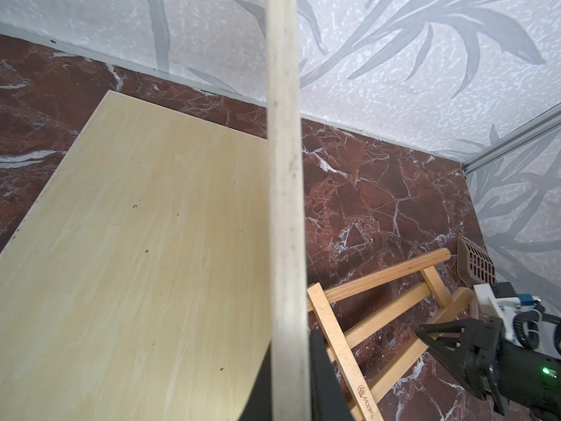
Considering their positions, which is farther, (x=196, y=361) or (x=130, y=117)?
(x=130, y=117)

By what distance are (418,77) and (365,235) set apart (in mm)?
312

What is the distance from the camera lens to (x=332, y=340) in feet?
0.97

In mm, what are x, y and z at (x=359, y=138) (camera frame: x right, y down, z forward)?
(185, -156, 536)

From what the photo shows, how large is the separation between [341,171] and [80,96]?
17.72 inches

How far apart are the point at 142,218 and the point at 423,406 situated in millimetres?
507

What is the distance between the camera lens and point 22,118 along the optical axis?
340 mm

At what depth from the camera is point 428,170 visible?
57.7 cm

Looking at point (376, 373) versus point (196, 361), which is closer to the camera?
point (196, 361)

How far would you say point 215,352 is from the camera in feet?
0.95

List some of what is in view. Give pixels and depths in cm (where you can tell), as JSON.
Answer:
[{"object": "upright board", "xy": [286, 218]}, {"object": "easel", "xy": [379, 288]}, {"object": "flat board", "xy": [141, 255], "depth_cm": 30.8}]

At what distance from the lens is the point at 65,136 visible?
0.35 meters

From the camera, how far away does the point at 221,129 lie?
42.4 centimetres

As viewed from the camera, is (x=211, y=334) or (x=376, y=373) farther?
(x=376, y=373)

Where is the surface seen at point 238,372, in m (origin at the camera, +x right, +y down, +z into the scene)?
(-0.050, 0.183, 0.290)

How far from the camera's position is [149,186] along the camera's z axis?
34.5 cm

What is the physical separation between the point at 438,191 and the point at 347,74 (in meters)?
0.35

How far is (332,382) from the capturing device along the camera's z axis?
6.7 centimetres
